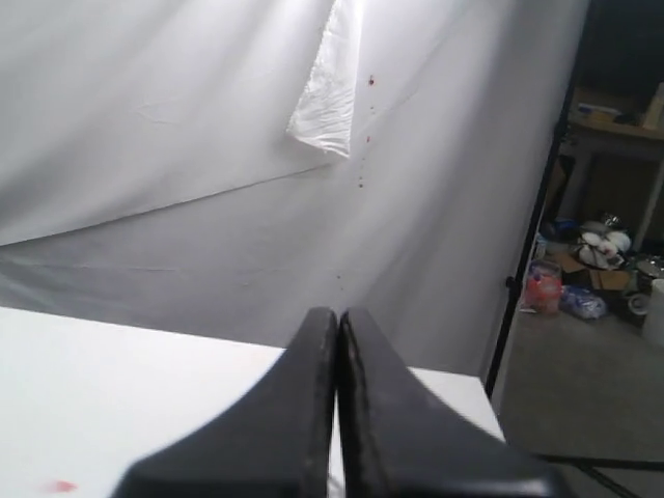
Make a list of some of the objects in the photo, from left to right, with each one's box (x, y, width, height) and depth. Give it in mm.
white fabric curtain: [0, 0, 587, 374]; 1198 mm
clear plastic bag: [524, 260, 38, 54]; 2974 mm
black metal pole: [535, 454, 129, 18]; 1836 mm
cardboard box: [551, 253, 80, 37]; 3202 mm
clear plastic bag: [560, 285, 48, 35]; 3003 mm
wooden shelf: [570, 117, 94, 24]; 3236 mm
white bucket: [642, 279, 22, 66]; 2877 mm

